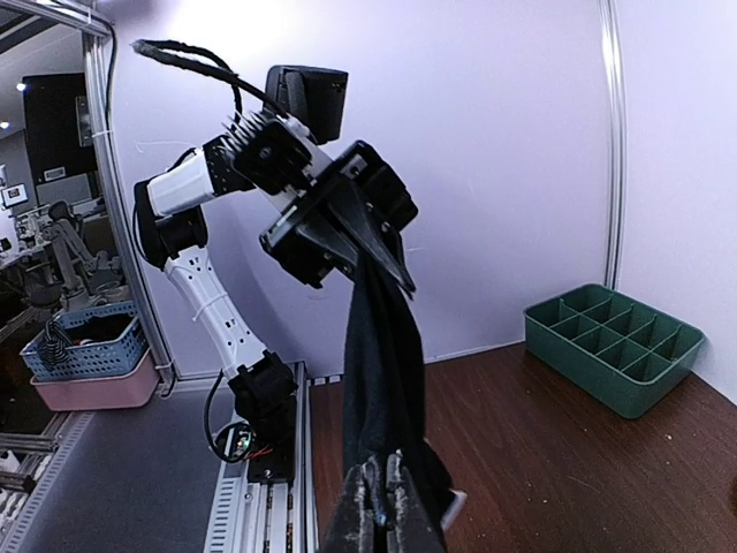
Work out how far the spot at pixel <450, 411> is from the camera's viewpoint. Measure in centimetres. -> 60.4cm.
I want the one farther from the camera, the spot at pixel <81, 416> or the spot at pixel <671, 492>. -> The spot at pixel <81, 416>.
Tell me if the spot at pixel <583, 158> is farther away than the spot at pixel <308, 445>. Return a boolean. -> True
Under 130cm from the camera, the spot at pixel <493, 447>? Return a boolean. -> True
Estimate the camera's range to the spot at pixel <195, 29>. Measure in centimetres. -> 53.1cm.
